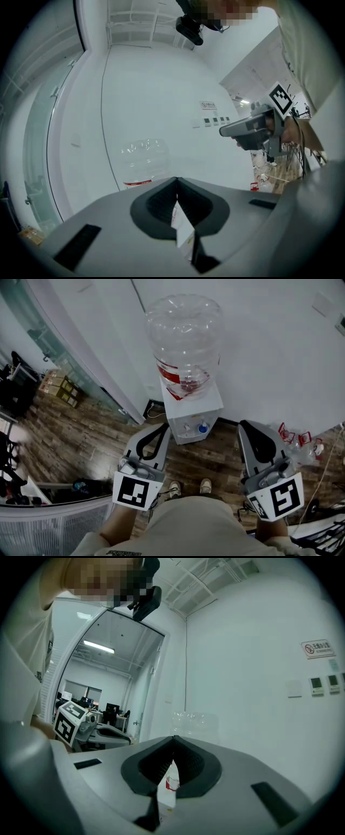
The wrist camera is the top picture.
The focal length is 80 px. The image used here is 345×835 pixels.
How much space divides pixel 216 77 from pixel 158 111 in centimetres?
138.1

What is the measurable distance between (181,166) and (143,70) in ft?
3.626

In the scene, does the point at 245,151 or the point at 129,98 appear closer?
the point at 129,98

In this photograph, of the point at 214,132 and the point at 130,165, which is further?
the point at 214,132

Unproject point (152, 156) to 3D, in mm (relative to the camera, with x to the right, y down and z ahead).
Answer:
(-80, 70, 298)

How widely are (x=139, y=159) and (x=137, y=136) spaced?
351 millimetres

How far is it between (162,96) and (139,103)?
240 mm

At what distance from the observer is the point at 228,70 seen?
3.117ft

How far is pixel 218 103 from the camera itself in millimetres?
995

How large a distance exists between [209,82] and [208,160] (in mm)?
1179

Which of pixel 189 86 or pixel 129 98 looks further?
pixel 189 86

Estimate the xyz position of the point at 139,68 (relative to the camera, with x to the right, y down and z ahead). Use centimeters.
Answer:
(-40.2, -84.3, 75.4)

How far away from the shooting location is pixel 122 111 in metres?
0.583

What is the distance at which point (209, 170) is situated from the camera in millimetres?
707

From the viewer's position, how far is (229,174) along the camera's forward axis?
2.525ft

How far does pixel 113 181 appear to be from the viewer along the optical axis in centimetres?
44.8

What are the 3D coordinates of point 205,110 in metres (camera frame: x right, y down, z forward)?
(0.364, -0.316, 0.870)

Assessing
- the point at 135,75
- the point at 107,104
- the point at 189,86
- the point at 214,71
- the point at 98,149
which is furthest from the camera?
the point at 214,71

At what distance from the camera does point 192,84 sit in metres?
0.930

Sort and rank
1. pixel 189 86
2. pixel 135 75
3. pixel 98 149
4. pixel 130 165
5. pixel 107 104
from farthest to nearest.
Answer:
1. pixel 189 86
2. pixel 135 75
3. pixel 107 104
4. pixel 98 149
5. pixel 130 165

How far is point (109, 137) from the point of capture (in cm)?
50.6

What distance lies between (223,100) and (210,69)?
83.2cm

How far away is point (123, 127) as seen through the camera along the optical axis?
55.9 cm
